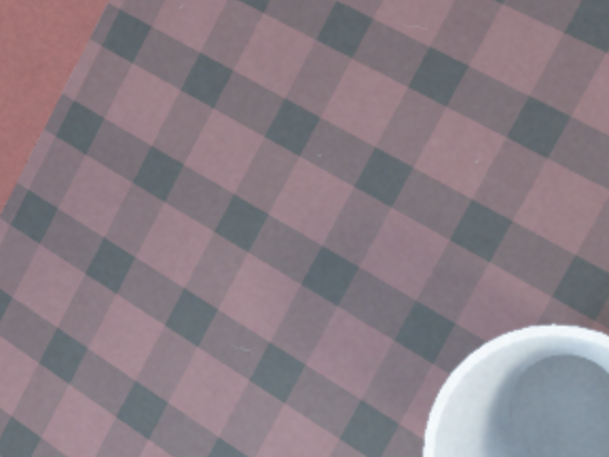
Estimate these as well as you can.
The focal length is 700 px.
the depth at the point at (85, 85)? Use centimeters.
40.2
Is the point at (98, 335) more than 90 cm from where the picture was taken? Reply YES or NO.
NO
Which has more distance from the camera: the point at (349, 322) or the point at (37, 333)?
point at (37, 333)
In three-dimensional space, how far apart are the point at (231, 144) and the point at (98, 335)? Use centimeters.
12.0
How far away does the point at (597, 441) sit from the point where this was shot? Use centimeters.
27.6
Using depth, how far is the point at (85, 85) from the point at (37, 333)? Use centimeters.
13.2
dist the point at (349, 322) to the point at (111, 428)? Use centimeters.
13.8
